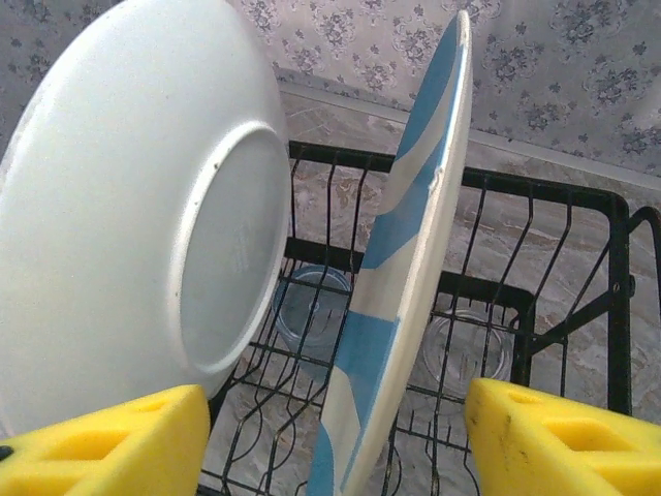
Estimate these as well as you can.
Tell the distance of the fingers tips to the translucent blue cup at pixel 310,310. Round it. -> 21 centimetres
